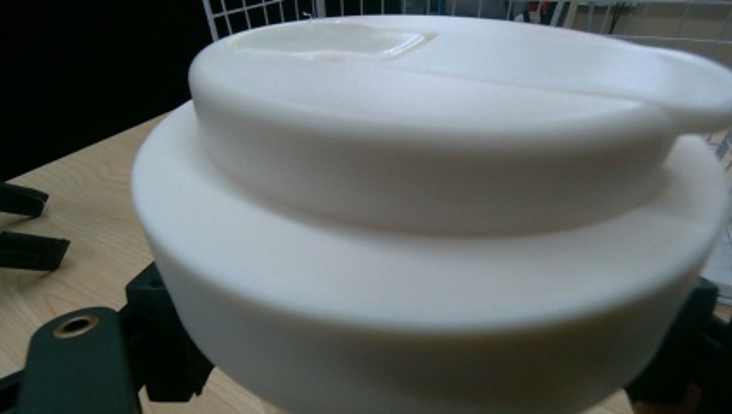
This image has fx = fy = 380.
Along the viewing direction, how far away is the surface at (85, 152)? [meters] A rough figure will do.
About 0.45 meters
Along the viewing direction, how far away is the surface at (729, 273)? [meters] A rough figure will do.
About 0.22 meters
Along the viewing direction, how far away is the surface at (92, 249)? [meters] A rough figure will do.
About 0.30 meters
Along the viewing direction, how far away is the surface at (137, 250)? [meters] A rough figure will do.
About 0.30 meters
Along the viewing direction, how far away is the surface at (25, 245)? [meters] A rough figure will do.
About 0.26 meters
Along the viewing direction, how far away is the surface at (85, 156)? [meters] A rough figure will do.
About 0.44 meters
